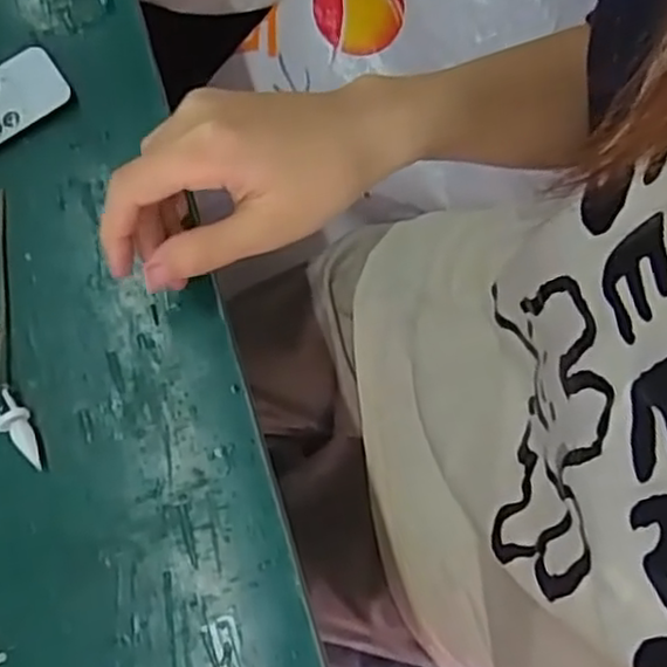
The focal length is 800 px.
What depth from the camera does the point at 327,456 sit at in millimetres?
664

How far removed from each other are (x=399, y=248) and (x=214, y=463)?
31.8 cm

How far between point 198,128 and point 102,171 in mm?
121

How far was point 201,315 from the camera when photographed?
0.38 meters

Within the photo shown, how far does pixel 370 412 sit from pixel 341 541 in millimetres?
109

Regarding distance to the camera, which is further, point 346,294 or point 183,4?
point 183,4

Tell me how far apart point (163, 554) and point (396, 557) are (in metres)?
0.30

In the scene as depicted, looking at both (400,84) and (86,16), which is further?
(86,16)

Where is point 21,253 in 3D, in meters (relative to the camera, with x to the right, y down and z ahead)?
(-0.153, -0.039, 0.389)

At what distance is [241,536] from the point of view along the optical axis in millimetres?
364

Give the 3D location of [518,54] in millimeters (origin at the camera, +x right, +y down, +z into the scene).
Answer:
(96, -144, 411)

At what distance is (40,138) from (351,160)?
0.571 ft

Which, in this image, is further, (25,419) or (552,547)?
(552,547)

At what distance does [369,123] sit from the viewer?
12.94 inches

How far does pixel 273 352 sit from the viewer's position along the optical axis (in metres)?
0.63

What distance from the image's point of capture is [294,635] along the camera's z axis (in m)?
0.36

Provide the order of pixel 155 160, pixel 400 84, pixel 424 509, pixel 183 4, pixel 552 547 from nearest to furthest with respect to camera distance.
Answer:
pixel 155 160, pixel 400 84, pixel 552 547, pixel 424 509, pixel 183 4

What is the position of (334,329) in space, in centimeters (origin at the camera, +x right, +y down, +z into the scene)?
(0.0, -0.3, 63.8)

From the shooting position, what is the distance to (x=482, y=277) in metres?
0.58

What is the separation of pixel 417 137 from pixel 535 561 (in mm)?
218

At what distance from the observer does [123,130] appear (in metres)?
0.40

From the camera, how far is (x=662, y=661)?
288mm

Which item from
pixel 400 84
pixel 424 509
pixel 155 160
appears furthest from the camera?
pixel 424 509
